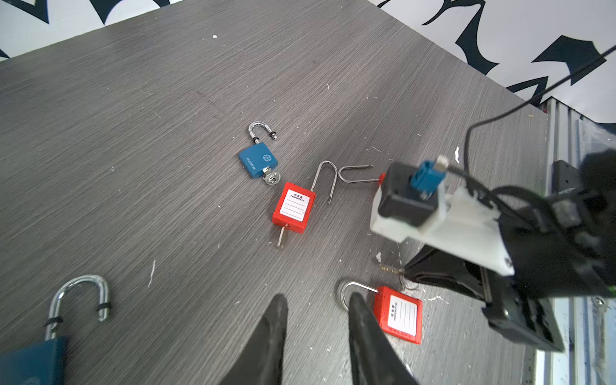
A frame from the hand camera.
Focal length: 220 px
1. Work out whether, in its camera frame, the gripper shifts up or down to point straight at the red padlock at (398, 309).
down
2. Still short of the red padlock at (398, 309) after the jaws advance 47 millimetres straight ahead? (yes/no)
yes
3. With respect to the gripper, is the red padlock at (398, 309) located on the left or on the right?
right
